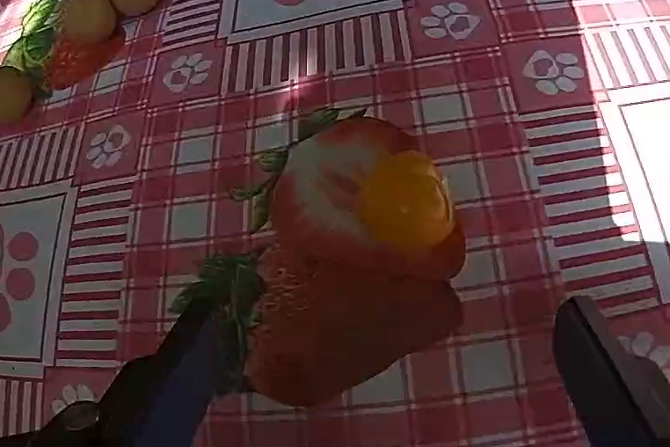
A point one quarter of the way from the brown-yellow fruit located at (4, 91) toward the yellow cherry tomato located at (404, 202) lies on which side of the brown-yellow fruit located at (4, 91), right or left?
right
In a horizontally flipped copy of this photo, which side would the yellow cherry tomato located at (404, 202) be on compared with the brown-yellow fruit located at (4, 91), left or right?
left
